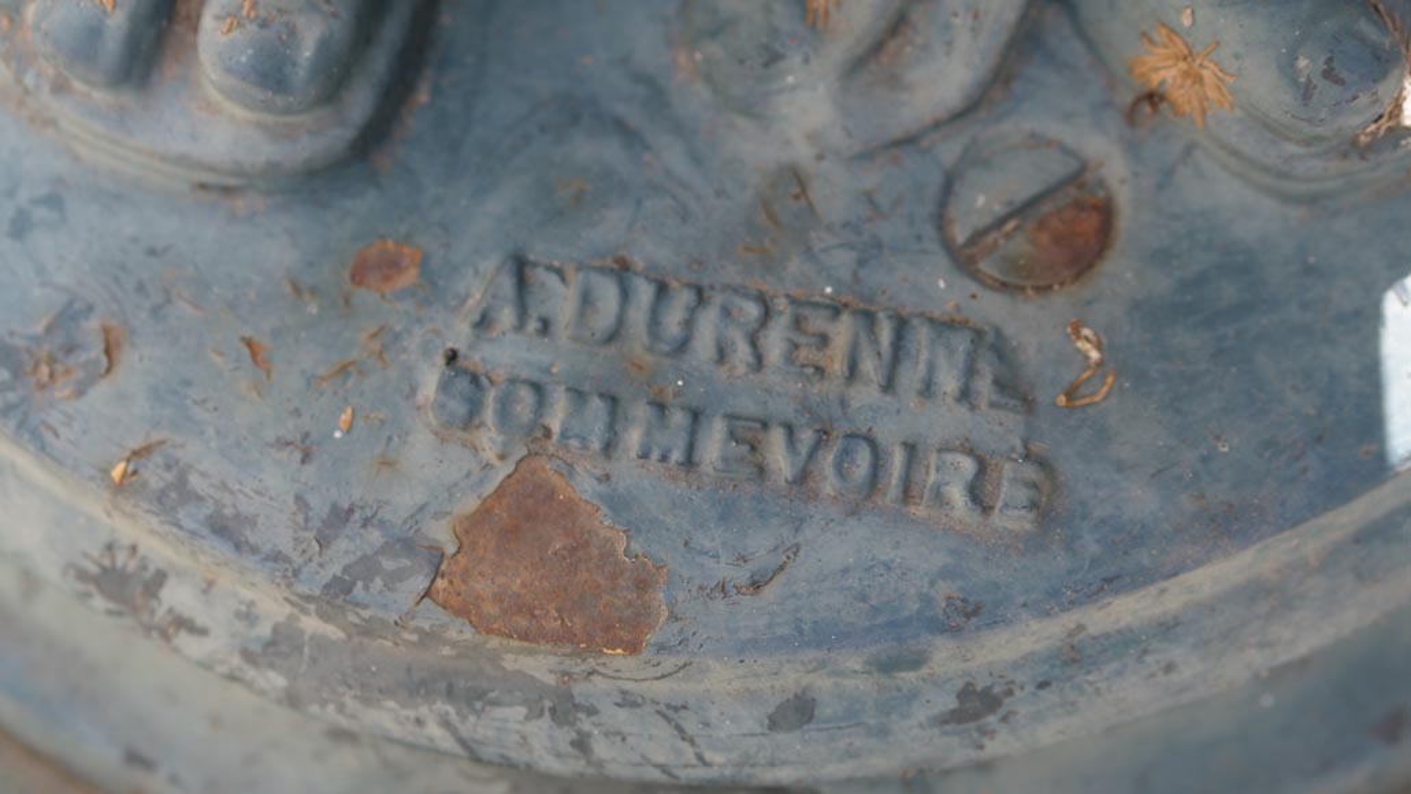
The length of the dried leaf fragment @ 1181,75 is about 0.018 metres.
